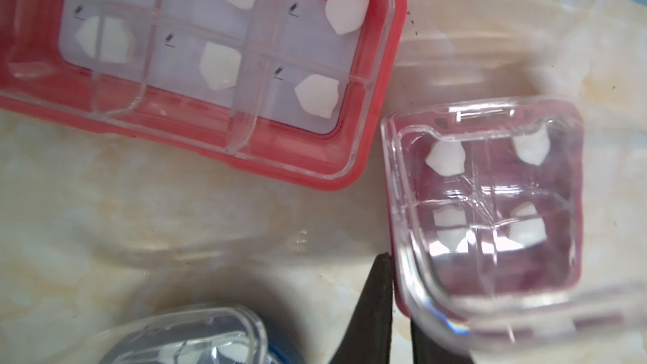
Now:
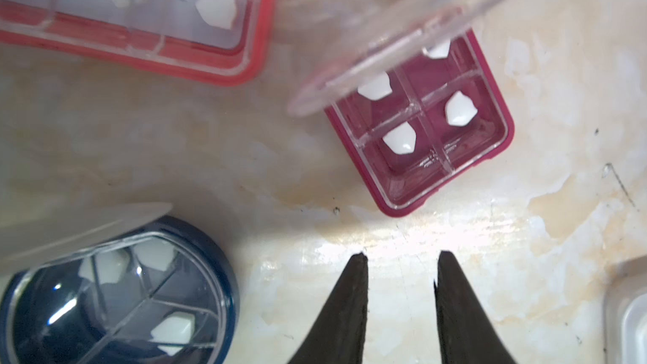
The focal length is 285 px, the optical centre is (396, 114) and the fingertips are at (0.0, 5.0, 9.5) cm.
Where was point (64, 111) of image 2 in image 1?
[149, 186]
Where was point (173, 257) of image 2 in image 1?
[249, 354]
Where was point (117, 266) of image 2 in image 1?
[195, 356]
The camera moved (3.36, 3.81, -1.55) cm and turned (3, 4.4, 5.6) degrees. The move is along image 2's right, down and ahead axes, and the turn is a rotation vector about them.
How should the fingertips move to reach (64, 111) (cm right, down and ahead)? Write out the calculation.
Same point in image 1: (149, 186)
Lens distortion: small
Without the rotation = (149, 186) rotated by (-3, -4.4, -5.6) degrees = (113, 235)
Disparity in y = 235 − 111 = 124 px
Pixels from centre = 235 − 114 = 121 px
Depth = (focal length × move down − pixels from centre × move ahead) / disparity = (285 × 3.81 − 121 × (-1.55)) / 124 = (1085.85 − (-187.55)) / 124 = 1273.4 / 124 = 10.3 cm
Right of the camera = (x − centre x) × depth / focal length = (64 − 396) × 10.3 / 285 = -12.0 cm
Down from the camera = (y − centre y) × depth / focal length = (111 − 114) × 10.3 / 285 = -0.1 cm
Offset = (right, down, depth) − fingertips = (-12.0, -0.1, 10.3) − (0.0, 5.0, 9.5) = (-12.0, -5.1, 0.8) cm
Between the fingers? no
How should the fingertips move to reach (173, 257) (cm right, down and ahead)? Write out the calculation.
Same point in image 1: (249, 354)
Lens distortion: small
Without the rotation = (249, 354) rotated by (-3, -4.4, -5.6) degrees = (239, 408)
Disparity in y = 408 − 257 = 151 px
Pixels from centre = 408 − 114 = 294 px
Depth = (focal length × move down − pixels from centre × move ahead) / disparity = (285 × 3.81 − 294 × (-1.55)) / 151 = (1085.85 − (-455.7)) / 151 = 1541.55 / 151 = 10.2 cm
Right of the camera ≈ -8.0 cm
Down from the camera ≈ 4.9 cm
Offset = (right, down, depth) − fingertips = (-8.0, 4.9, 10.2) − (0.0, 5.0, 9.5) = (-8.0, -0.1, 0.7) cm
Between the fingers? no
